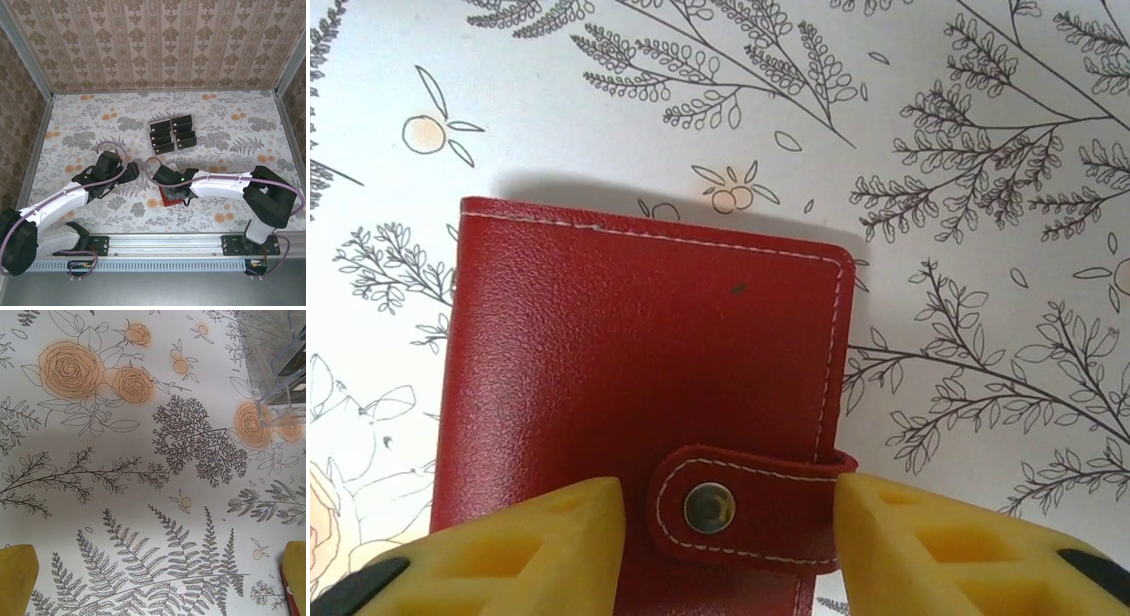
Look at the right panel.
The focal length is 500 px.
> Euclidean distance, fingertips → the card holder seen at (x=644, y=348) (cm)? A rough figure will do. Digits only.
3
